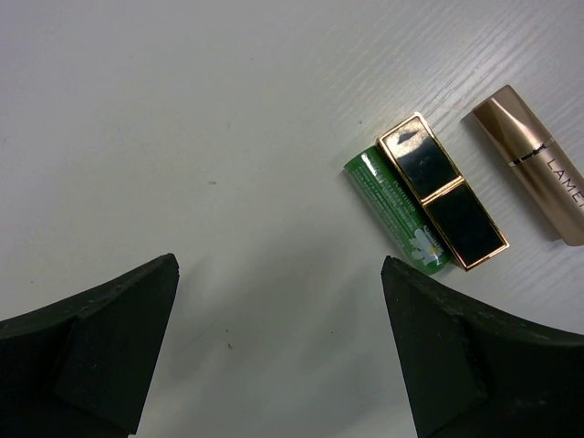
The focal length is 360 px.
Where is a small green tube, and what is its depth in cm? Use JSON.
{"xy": [378, 182], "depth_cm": 17.2}
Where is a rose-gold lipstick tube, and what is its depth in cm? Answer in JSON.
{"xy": [524, 141], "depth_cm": 16.1}
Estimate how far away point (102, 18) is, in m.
0.210
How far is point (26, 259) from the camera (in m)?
0.226
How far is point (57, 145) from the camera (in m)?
0.218
